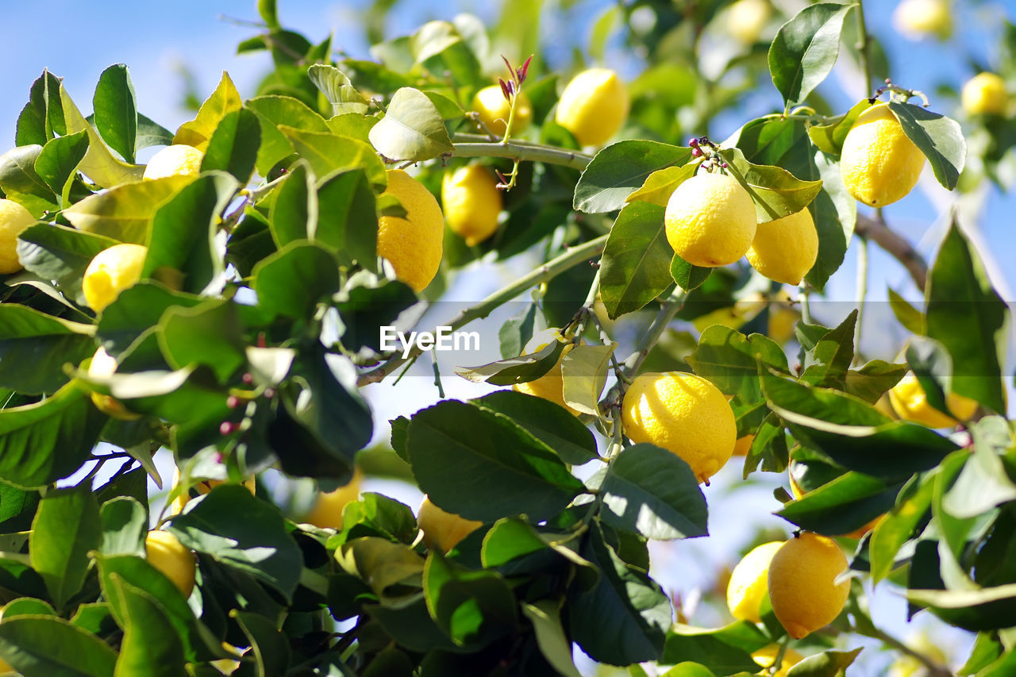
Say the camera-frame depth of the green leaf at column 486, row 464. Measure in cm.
81.9 centimeters.
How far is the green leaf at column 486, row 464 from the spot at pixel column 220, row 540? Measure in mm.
163 millimeters.
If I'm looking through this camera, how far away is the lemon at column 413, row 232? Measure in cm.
86.6 centimeters.
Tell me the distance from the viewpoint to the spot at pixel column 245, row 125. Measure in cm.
79.9 centimeters.
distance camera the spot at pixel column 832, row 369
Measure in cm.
92.3 centimeters.
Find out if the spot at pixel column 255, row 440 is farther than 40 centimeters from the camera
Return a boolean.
True
